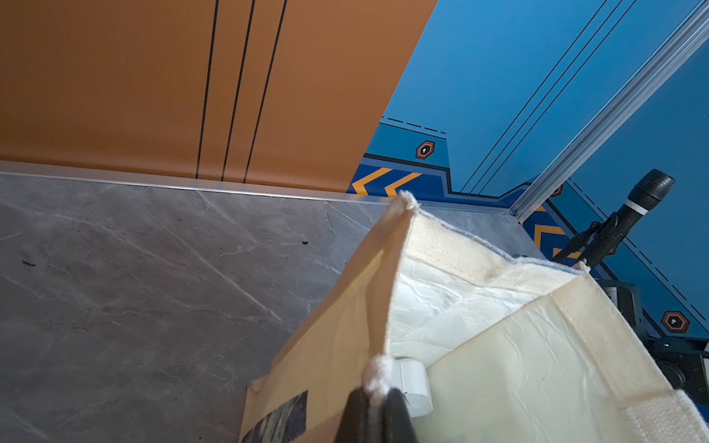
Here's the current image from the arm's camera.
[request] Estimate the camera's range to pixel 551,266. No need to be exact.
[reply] It's roughly 20 cm from the lens.
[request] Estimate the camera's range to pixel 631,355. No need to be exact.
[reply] It's roughly 20 cm from the lens.
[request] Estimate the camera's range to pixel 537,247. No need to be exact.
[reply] It's roughly 89 cm from the lens.
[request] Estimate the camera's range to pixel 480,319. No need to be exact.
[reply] It's roughly 24 cm from the lens.
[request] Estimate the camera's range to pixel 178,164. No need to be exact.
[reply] It's roughly 52 cm from the lens.
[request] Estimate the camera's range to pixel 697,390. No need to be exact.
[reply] It's roughly 35 cm from the lens.
